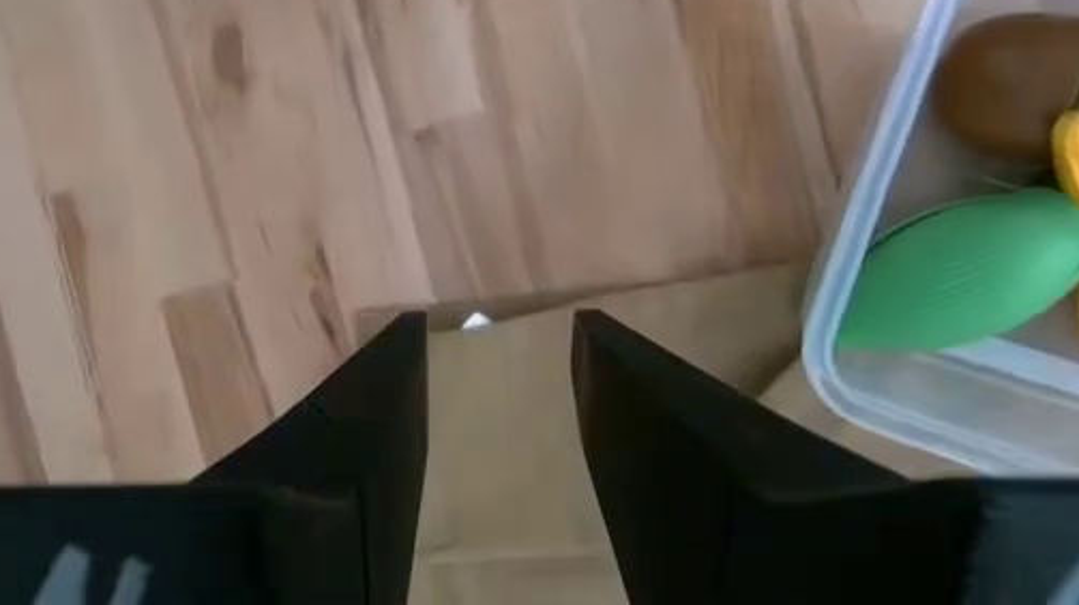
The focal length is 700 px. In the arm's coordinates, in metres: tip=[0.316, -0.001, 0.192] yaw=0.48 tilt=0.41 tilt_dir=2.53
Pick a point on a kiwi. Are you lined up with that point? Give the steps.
Kiwi: at (1013, 74)
Spot straight below the gripper: (557, 262)
Gap right in the picture ≈ 0.154 m
Gap up in the picture ≈ 0.068 m
Picture right, in the arm's axes = (cos(yaw), sin(yaw)) = (cos(0.48), sin(0.48)) = (0.887, 0.462)
Picture up, in the arm's axes = (-sin(yaw), cos(yaw)) = (-0.462, 0.887)
Move = gap right × picture right + gap up × picture up = 0.154 × (0.887, 0.462) + 0.068 × (-0.462, 0.887) = (0.105, 0.131) m
New position = tip + move = (0.316, -0.001) + (0.105, 0.131) = (0.421, 0.130) m
Length of the move = √(0.105² + 0.131²) = 0.168 m
Lined up (within 0.02 m)? 0.168 ≥ 0.02, so no
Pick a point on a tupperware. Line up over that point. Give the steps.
Tupperware: at (998, 174)
Spot straight below the gripper: (557, 262)
Gap right in the picture ≈ 0.170 m
Gap up in the picture ≈ 0.037 m
Picture right, in the arm's axes = (cos(yaw), sin(yaw)) = (cos(0.48), sin(0.48)) = (0.887, 0.462)
Picture up, in the arm's axes = (-sin(yaw), cos(yaw)) = (-0.462, 0.887)
Move = gap right × picture right + gap up × picture up = 0.170 × (0.887, 0.462) + 0.037 × (-0.462, 0.887) = (0.134, 0.111) m
New position = tip + move = (0.316, -0.001) + (0.134, 0.111) = (0.450, 0.110) m
Length of the move = √(0.134² + 0.111²) = 0.174 m
Lined up before the move (within 0.02 m)? 0.174 ≥ 0.02, so no
